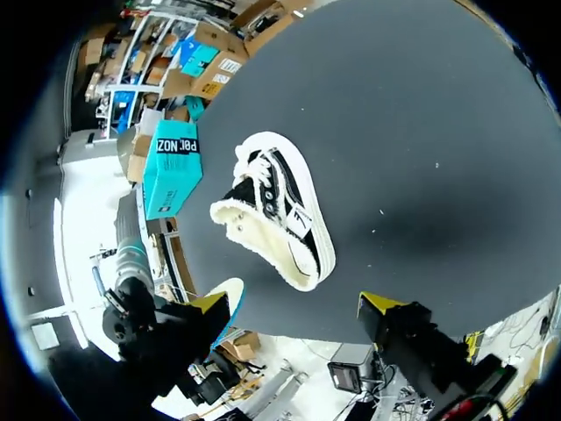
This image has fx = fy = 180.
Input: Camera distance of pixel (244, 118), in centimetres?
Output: The depth is 35.8 cm.
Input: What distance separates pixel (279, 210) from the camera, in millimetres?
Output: It's about 226 mm away.
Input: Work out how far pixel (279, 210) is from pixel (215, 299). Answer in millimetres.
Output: Somewhere around 152 mm.
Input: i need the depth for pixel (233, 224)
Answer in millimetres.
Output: 252 mm.
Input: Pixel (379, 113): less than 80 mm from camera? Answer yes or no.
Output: no
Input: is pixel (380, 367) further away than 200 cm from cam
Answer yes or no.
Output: no
